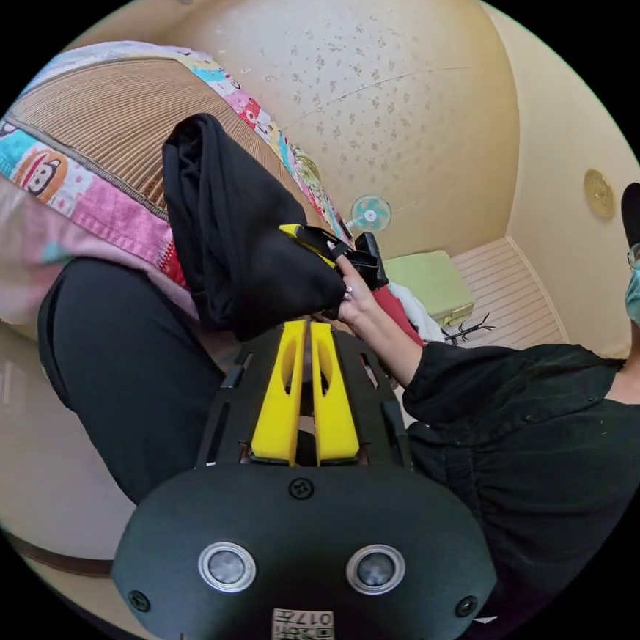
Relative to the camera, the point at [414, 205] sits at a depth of 2207mm.
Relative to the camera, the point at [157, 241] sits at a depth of 194mm.
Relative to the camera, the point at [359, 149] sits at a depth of 1579mm.
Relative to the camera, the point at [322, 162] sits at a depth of 1655mm.
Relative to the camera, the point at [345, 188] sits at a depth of 1935mm.
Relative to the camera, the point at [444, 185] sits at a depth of 1944mm.
